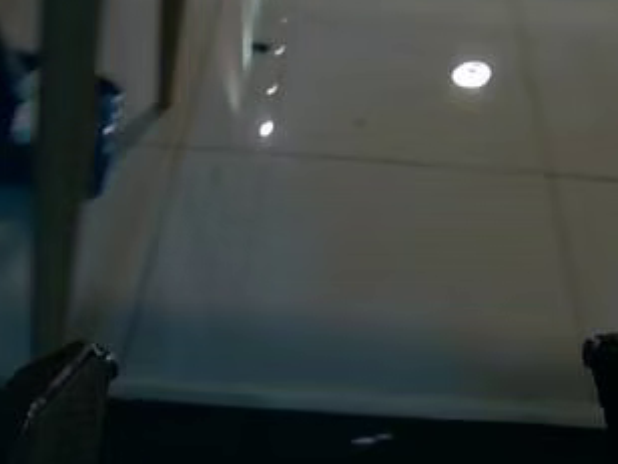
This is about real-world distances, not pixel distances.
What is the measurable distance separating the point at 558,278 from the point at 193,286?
0.47 metres

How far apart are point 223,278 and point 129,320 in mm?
132

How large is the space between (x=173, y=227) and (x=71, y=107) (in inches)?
18.61

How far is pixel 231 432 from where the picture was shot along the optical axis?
2.930ft

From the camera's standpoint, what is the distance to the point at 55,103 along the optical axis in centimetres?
63.6

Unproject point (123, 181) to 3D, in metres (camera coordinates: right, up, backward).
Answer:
(-0.266, 0.073, -1.167)

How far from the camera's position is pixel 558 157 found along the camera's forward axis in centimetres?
122.4

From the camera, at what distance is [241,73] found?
4.421 feet

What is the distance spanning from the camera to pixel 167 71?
122.2 cm

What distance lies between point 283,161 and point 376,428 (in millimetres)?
456

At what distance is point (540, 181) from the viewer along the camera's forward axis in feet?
3.89

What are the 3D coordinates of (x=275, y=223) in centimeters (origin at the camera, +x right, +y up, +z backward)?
(-4.6, 1.2, -111.8)

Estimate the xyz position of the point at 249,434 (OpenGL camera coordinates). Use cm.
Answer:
(-6.6, -22.2, -89.4)

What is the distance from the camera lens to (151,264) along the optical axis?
1.06m

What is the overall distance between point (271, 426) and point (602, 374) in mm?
817

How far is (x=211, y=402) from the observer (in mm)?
920

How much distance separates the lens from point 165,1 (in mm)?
1112
